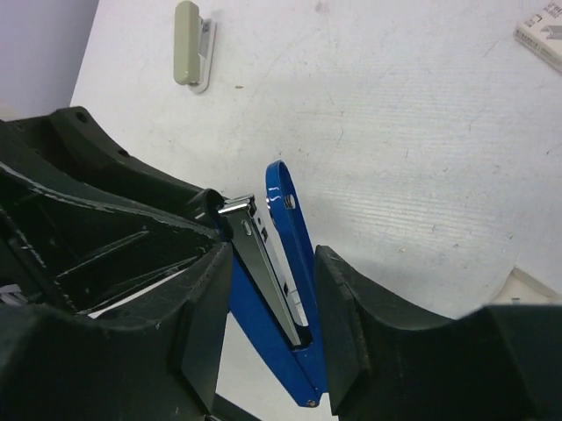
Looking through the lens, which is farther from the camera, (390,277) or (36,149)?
(390,277)

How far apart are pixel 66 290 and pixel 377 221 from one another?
243 mm

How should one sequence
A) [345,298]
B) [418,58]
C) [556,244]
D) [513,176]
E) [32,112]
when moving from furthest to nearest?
[32,112] → [418,58] → [513,176] → [556,244] → [345,298]

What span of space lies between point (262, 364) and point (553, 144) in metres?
0.314

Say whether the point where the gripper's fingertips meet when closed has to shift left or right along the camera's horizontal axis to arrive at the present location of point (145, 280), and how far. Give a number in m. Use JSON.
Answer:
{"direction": "left", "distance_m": 0.064}

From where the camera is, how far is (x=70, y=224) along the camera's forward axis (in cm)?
16.2

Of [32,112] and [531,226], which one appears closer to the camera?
[531,226]

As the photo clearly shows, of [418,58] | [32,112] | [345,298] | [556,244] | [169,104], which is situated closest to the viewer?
[345,298]

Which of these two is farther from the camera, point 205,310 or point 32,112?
point 32,112

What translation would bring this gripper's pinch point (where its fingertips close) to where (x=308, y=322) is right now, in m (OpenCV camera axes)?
(0.020, 0.046, 0.049)

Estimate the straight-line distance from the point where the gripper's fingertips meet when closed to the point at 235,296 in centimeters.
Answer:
5.3

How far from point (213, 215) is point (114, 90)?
1.602ft

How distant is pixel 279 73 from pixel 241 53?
0.071m

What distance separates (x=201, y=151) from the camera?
0.438m

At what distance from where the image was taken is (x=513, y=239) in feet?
0.847

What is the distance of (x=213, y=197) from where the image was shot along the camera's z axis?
192mm

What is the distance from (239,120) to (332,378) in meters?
0.357

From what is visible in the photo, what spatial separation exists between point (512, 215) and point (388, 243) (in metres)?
0.096

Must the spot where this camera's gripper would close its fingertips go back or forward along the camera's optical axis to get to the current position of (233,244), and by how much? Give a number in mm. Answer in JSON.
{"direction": "forward", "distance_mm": 33}

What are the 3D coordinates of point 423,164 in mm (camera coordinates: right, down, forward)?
(126, -39, 300)

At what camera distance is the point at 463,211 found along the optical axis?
0.913 feet

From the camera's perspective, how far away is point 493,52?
11.32 inches

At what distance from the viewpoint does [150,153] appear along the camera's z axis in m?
0.488

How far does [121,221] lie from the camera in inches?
6.37

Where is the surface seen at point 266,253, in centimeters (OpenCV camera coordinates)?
(-0.7, 2.3, 18.4)

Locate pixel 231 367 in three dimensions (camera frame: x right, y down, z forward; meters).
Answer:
(-0.050, 0.167, 0.363)

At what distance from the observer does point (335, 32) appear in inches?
14.52
